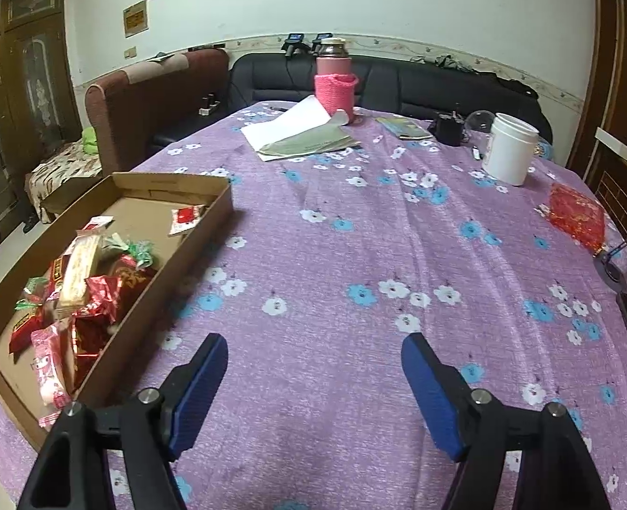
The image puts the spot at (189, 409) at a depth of 6.9 centimetres.
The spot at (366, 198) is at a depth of 33.4 centimetres.
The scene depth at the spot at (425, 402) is 8.5 centimetres.
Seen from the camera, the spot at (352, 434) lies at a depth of 15.0 centimetres.
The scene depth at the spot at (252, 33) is 143.5 centimetres.
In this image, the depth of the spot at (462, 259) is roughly 26.6 centimetres.
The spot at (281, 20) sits 134.4 centimetres from the camera.
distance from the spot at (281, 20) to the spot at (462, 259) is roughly 184.0 centimetres
